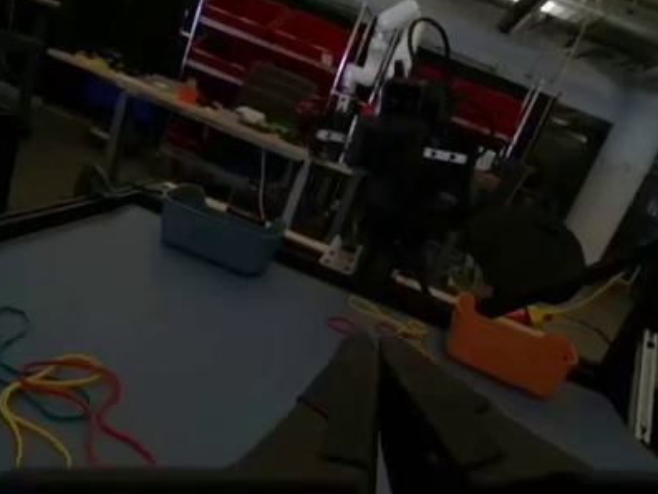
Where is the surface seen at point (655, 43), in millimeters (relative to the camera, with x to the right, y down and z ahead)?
(2539, -1577, 4191)

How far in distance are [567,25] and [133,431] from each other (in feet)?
15.957

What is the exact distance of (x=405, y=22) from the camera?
2.525 m

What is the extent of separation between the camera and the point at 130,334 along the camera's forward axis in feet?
1.502

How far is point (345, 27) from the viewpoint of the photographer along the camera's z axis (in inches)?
153.46

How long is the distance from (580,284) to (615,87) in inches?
170.16

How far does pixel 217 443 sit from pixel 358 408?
1.076 feet

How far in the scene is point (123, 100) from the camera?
128.04 inches

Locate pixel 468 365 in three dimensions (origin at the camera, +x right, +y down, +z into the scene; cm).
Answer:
(17.1, 14.5, 65.0)

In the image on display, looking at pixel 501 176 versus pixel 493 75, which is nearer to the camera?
pixel 501 176

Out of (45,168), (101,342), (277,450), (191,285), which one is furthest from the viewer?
(45,168)

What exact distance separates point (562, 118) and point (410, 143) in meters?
4.358

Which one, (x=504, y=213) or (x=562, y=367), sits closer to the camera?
(x=562, y=367)

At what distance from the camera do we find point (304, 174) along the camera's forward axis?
3.083 metres

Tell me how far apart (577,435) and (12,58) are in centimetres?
410.7

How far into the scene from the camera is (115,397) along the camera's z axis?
0.375 metres

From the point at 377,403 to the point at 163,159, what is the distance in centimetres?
388.8

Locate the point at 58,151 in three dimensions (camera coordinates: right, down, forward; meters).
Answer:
(-1.876, -0.660, 3.752)

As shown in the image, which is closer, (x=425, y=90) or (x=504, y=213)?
(x=425, y=90)

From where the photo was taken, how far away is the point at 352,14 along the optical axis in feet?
13.079

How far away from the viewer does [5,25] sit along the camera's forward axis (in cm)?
332.4

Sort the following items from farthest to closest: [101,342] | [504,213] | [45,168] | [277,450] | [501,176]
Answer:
[45,168], [501,176], [504,213], [101,342], [277,450]

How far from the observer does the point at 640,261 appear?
0.697 metres
